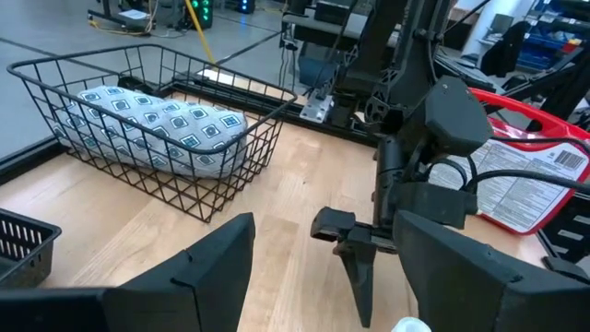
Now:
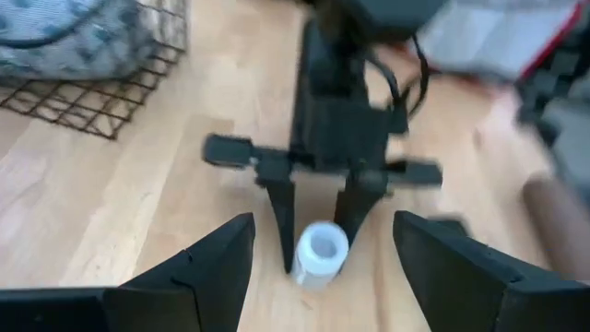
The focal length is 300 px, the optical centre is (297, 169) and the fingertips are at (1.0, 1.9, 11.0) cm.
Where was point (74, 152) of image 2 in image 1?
[178, 227]
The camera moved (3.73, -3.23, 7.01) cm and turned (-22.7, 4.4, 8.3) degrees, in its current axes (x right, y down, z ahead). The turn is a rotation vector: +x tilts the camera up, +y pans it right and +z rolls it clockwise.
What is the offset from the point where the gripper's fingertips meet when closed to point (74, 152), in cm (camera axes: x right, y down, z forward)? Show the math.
In image 1: (178, 227)
Lens distortion: small
Corrected for the turn = (178, 227) rotated by (22.7, -4.4, -8.3) degrees = (153, 126)
Parallax in x = 153 − 74 = 79 px
Pixels from centre = 153 − 297 = -144 px
Depth = (focal length × move right − pixels from centre × move ahead) ÷ parallax = (300 × 3.73 − (-144) × 7.01) ÷ 79 = (1119 − (-1009.44)) ÷ 79 = 2128.44 ÷ 79 = 26.9 cm
Right of the camera ≈ -20.3 cm
Down from the camera ≈ -1.6 cm
From the fingertips = (right, down, depth) − fingertips = (-20.3, -1.6, 26.9) − (1.0, 1.9, 11.0) = (-21.3, -3.5, 15.9) cm
Would the fingertips close on that exact spot? no
